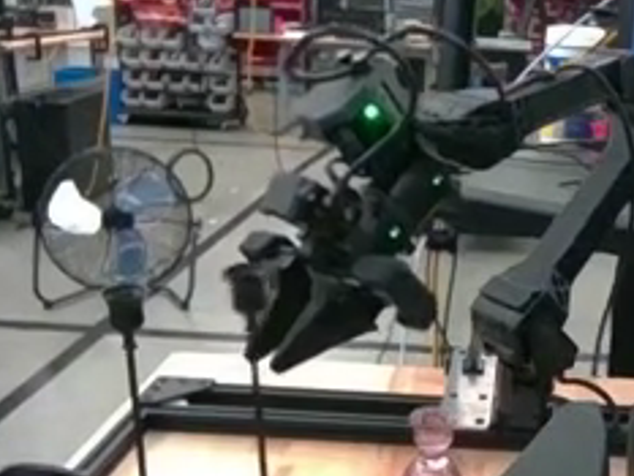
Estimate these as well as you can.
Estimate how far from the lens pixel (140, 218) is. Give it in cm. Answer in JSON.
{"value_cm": 320}

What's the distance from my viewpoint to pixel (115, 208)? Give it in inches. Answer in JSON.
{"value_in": 124}

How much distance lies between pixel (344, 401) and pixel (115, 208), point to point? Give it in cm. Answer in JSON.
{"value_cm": 246}

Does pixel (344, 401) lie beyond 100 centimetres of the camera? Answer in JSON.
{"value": false}

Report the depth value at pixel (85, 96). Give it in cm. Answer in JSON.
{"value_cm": 380}

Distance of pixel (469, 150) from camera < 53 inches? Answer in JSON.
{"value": true}

